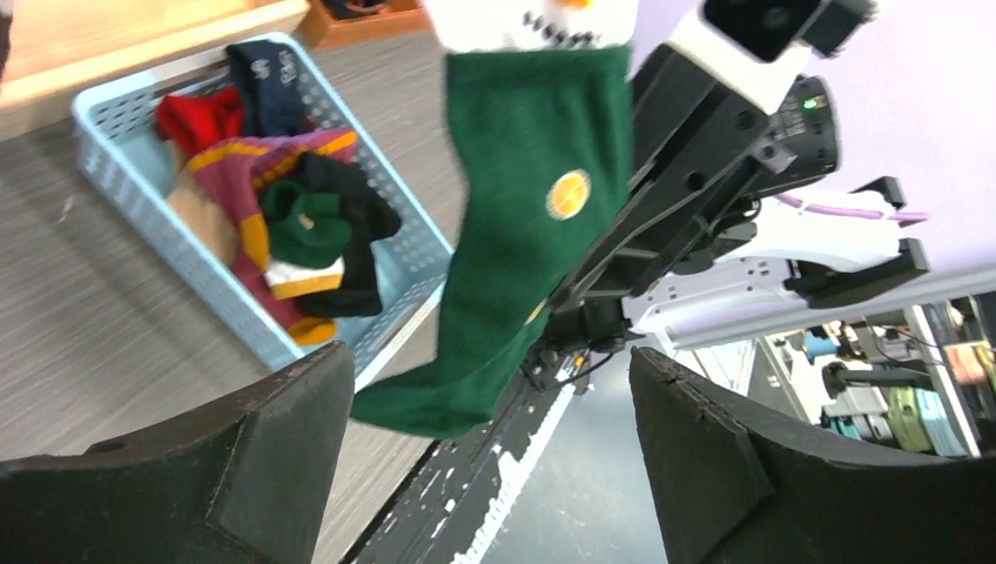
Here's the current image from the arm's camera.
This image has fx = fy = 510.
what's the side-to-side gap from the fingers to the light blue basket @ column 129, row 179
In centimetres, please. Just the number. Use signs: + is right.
-26.7
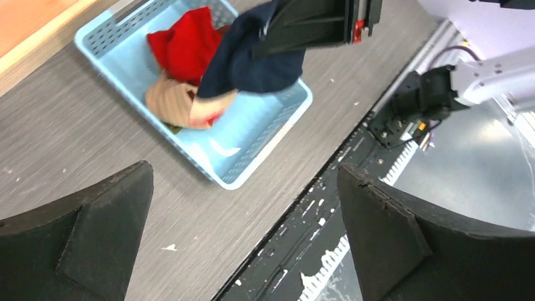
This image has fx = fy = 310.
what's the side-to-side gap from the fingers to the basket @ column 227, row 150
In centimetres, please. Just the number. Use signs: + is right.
-3.4
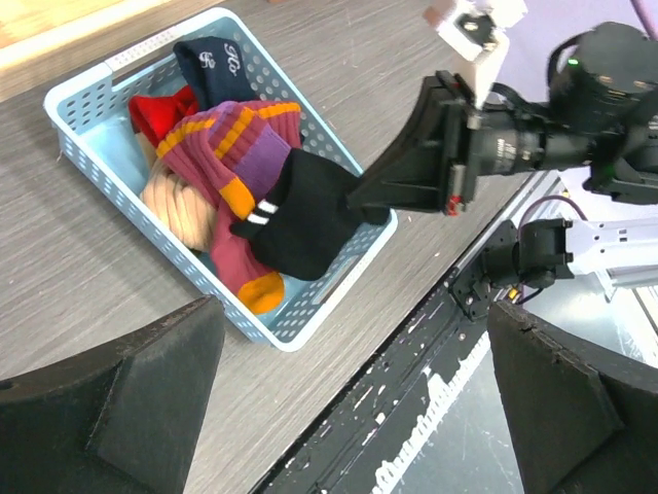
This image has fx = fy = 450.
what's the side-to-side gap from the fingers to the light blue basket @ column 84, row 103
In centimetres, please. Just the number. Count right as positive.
-23.7
